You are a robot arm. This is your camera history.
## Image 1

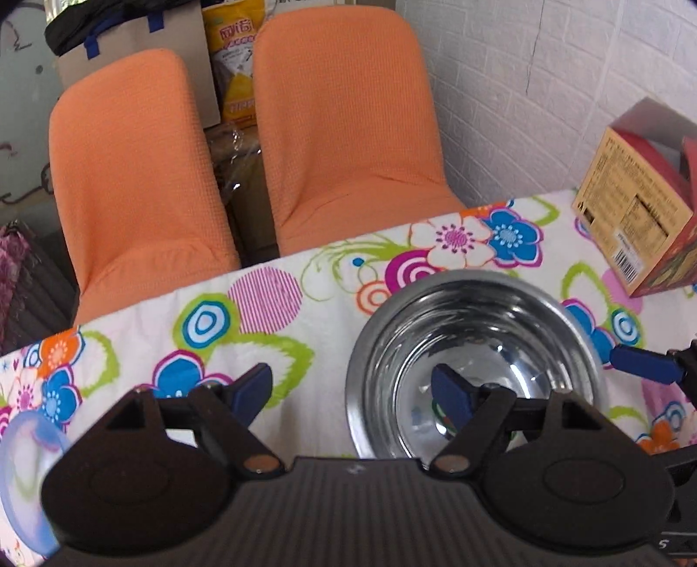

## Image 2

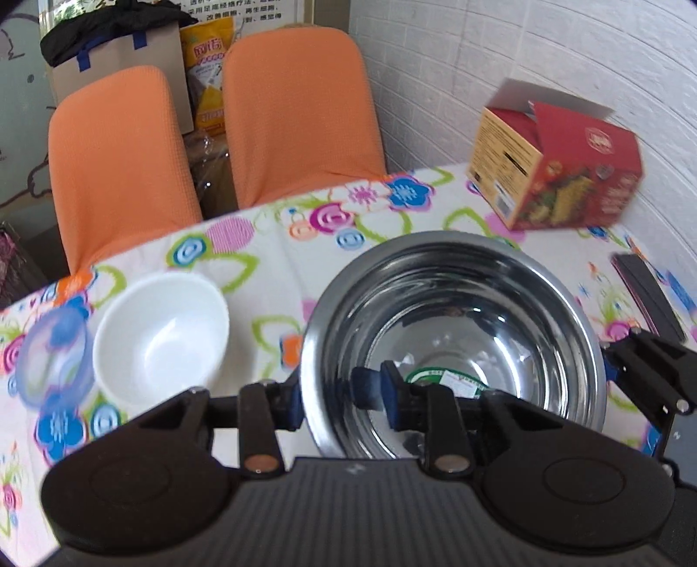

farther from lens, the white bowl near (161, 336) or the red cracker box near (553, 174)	the red cracker box
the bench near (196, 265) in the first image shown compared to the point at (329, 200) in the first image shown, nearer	the bench near (196, 265) in the first image shown
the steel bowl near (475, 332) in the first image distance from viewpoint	6.9 in
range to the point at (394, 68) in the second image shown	30.9 in
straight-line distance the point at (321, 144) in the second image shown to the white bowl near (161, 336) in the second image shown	25.0 in
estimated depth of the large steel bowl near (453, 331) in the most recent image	6.6 in
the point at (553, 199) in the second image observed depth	12.5 in
